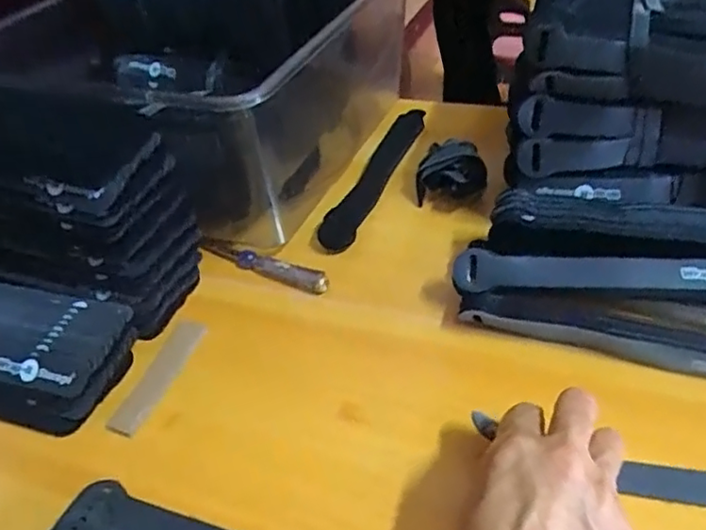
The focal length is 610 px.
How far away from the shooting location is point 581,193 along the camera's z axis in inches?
16.88

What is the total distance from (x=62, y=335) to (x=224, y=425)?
120mm

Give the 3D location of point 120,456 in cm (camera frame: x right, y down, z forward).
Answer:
(-13.4, 11.1, 36.0)

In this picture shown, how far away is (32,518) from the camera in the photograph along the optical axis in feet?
1.097

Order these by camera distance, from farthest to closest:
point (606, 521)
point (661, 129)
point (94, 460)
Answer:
point (661, 129) > point (94, 460) > point (606, 521)

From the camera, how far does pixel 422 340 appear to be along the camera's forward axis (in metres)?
0.402

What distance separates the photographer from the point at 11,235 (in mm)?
433

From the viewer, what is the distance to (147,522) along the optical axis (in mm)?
324

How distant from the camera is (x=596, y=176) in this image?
0.423m

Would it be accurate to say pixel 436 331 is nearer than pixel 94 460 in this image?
No

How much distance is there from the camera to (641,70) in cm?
38.1

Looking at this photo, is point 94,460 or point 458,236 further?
point 458,236

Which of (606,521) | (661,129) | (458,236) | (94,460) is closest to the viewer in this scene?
(606,521)

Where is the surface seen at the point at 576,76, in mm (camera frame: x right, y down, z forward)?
(146, -123, 395)

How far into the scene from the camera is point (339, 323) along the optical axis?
419 mm

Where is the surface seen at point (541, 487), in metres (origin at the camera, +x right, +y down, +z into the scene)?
(0.074, 0.087, 0.238)

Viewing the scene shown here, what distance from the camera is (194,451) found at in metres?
0.359

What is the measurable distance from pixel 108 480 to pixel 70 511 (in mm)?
25

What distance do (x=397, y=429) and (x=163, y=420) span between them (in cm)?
14.3

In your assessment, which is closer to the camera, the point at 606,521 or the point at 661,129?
the point at 606,521

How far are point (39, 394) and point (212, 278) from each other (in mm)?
143

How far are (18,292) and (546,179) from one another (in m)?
0.380

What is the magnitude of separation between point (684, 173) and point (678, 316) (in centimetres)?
10.7
